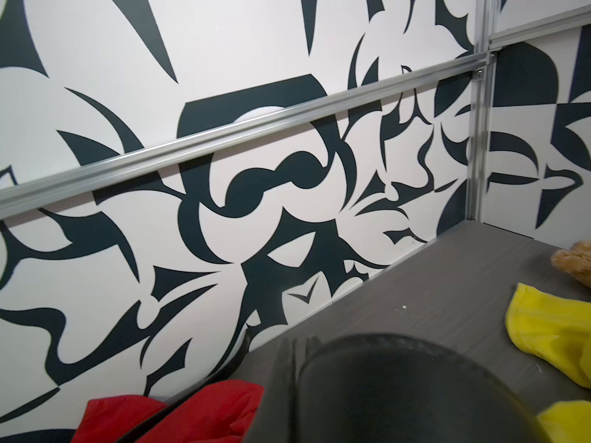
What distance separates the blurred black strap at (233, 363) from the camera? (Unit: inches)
19.6 in
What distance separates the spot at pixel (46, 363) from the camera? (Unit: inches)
15.5 in
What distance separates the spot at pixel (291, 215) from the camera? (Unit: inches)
20.2 in
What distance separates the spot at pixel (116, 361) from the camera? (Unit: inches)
17.3 in
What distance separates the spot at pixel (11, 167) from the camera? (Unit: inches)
12.3 in
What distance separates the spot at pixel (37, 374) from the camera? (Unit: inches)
15.5 in
